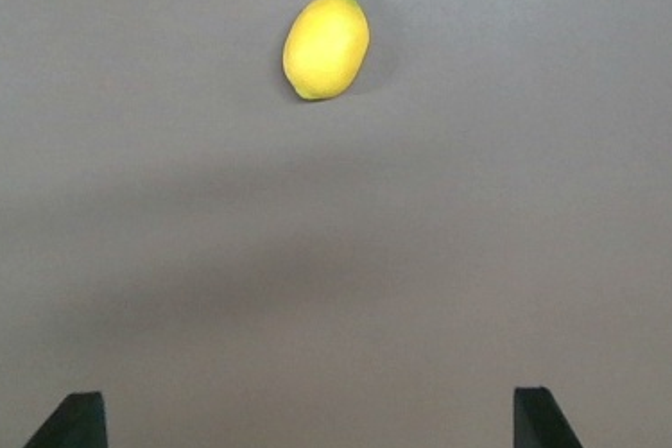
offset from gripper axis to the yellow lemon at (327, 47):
left by 1 centimeter, then up by 9 centimeters
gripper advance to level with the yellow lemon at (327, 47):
38 centimeters
